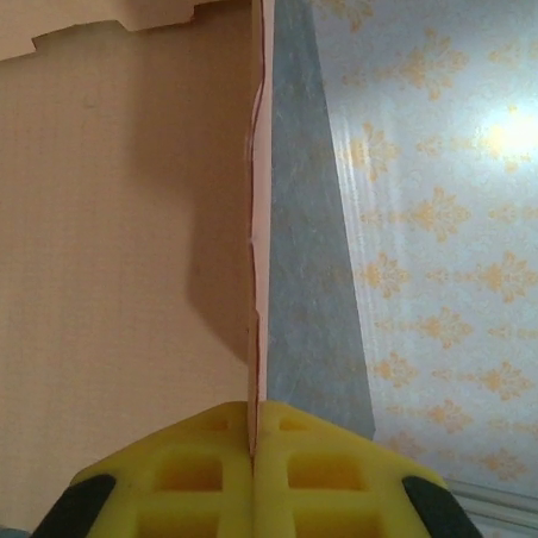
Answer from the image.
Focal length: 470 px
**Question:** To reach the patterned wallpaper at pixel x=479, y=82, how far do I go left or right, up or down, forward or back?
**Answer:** 0.187 metres to the right, 0.028 metres up, 0.344 metres forward

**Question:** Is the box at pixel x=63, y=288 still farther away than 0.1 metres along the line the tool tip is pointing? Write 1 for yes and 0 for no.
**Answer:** 0

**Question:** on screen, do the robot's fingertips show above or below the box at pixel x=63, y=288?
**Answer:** below

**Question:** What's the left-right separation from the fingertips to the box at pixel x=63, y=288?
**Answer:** 0.069 metres to the left

